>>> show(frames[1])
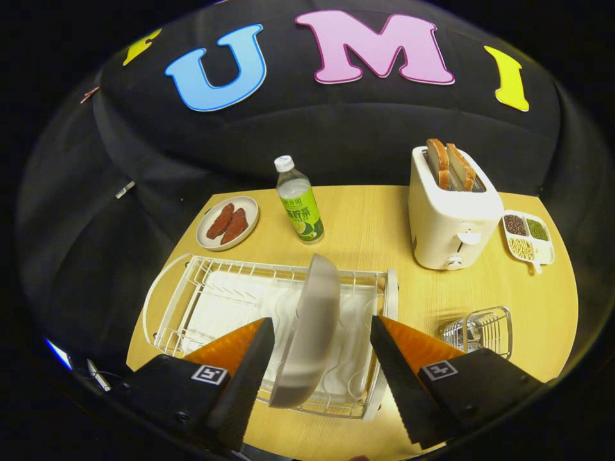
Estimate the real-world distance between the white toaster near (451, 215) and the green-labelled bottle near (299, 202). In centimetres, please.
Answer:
Around 23.9 centimeters, point to point.
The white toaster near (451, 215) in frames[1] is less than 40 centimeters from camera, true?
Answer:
Yes.
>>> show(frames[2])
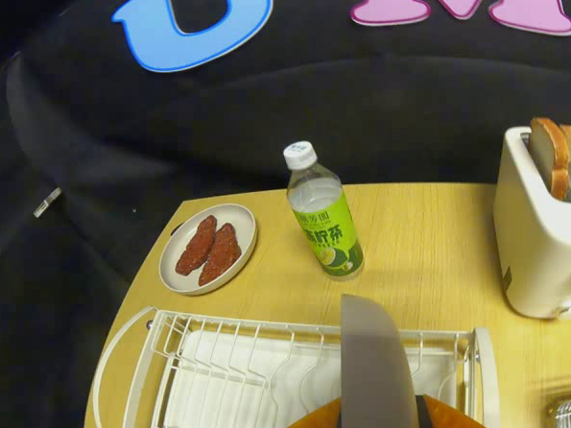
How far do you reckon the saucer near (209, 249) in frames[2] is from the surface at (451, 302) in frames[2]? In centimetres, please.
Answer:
About 39.9 centimeters, straight-line.
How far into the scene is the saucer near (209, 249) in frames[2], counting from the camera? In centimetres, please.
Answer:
I'd estimate 53.8 centimeters.
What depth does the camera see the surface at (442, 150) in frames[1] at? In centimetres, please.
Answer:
Depth: 23.7 centimeters.
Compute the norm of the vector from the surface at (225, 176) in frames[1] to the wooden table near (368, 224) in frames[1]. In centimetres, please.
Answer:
Roughly 56.2 centimeters.
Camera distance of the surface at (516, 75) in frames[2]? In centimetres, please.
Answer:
The depth is 35.7 centimeters.
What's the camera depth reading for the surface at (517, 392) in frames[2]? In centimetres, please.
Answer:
Maybe 20.3 centimeters.
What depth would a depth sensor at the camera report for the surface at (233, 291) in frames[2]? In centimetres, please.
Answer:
About 46.2 centimeters.
